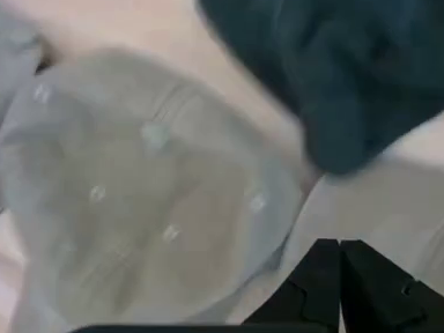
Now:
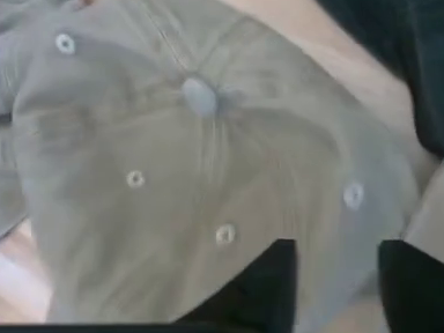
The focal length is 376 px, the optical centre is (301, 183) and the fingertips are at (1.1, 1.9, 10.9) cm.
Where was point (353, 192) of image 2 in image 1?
[259, 202]
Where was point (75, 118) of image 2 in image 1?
[50, 149]
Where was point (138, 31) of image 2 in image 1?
[104, 89]
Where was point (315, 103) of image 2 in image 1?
[234, 143]
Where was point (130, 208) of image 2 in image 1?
[94, 216]
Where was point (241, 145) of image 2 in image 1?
[181, 170]
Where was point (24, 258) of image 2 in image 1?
out of view
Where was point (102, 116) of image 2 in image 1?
[72, 148]
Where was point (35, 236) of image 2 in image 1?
[19, 239]
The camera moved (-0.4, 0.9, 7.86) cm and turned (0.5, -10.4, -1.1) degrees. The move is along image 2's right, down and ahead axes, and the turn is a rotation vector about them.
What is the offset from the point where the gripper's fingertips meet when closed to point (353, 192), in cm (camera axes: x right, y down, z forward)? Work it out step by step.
Same point in image 1: (259, 202)
Lens distortion: small
Without the rotation = (259, 202) rotated by (-0.5, 10.4, 1.1) degrees = (327, 205)
Disparity in x = 327 - 353 = -26 px
Pixels from centre = 327 - 301 = 26 px
Depth = (focal length · move right - pixels from centre · move ahead) / disparity = (376 · (-0.4) - 26 · 7.86) / (-26) = (-150.4 - 204.36) / (-26) = -354.76 / (-26) = 13.6 cm
Right of the camera = (x - centre x) · depth / focal length = (353 - 301) · 13.6 / 376 = 1.9 cm
Down from the camera = (y - centre y) · depth / focal length = (192 - 183) · 13.6 / 376 = 0.3 cm
From the fingertips = (right, down, depth) - fingertips = (1.9, 0.3, 13.6) - (1.1, 1.9, 10.9) = (0.8, -1.6, 2.7) cm
Between the fingers? no
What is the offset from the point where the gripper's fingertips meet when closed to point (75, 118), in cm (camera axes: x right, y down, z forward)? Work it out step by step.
Same point in image 1: (50, 149)
Lens distortion: small
Without the rotation = (50, 149) rotated by (-0.5, 10.4, 1.1) degrees = (140, 152)
Disparity in x = 140 - 75 = 65 px
Pixels from centre = 140 - 301 = -161 px
Depth = (focal length · move right - pixels from centre · move ahead) / disparity = (376 · (-0.4) - (-161) · 7.86) / 65 = (-150.4 - (-1265.46)) / 65 = 1115.06 / 65 = 17.2 cm
Right of the camera = (x - centre x) · depth / focal length = (75 - 301) · 17.2 / 376 = -10.3 cm
Down from the camera = (y - centre y) · depth / focal length = (118 - 183) · 17.2 / 376 = -3.0 cm
From the fingertips = (right, down, depth) - fingertips = (-10.3, -3.0, 17.2) - (1.1, 1.9, 10.9) = (-11.4, -4.9, 6.3) cm
Between the fingers? no
